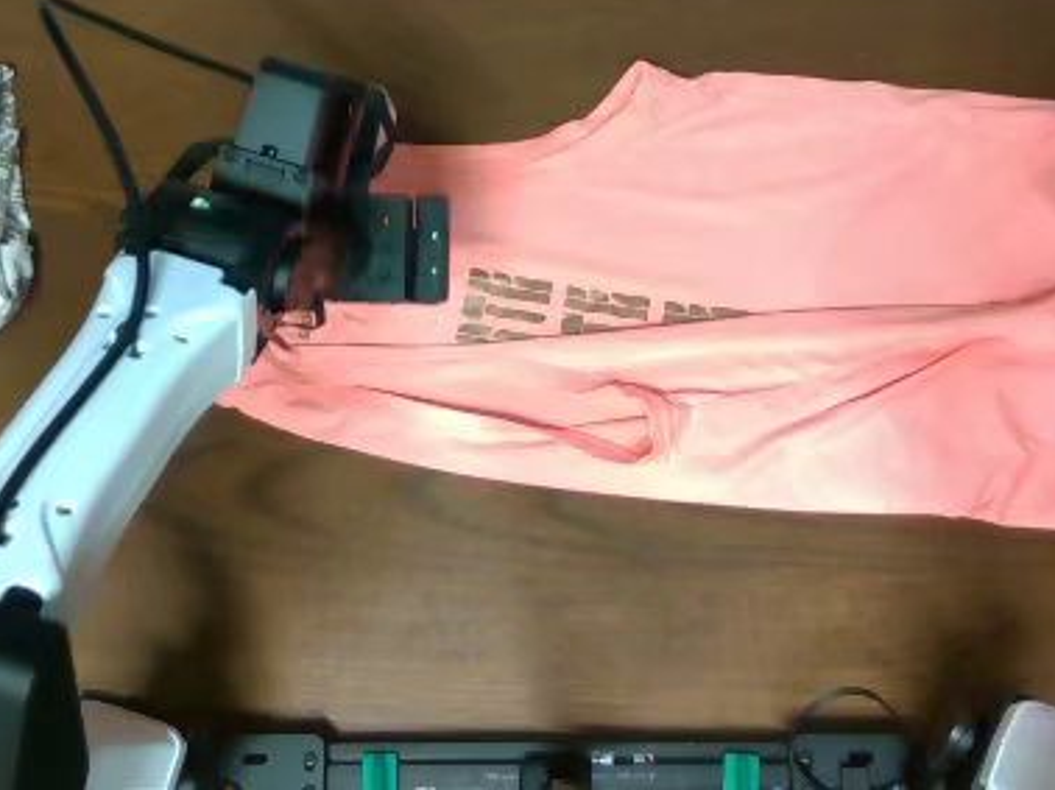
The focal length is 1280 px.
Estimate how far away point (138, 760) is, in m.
0.636
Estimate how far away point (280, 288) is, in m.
0.581
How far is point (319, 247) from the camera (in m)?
0.616
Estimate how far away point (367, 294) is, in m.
0.747
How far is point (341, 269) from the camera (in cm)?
70.7
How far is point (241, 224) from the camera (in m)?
0.576
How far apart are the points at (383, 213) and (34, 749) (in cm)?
38.6
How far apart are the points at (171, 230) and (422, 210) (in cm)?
22.4
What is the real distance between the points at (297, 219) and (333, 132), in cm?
7.5
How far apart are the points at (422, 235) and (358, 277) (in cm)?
4.7
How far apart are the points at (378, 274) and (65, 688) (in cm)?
35.1
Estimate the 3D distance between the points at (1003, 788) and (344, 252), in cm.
44.5
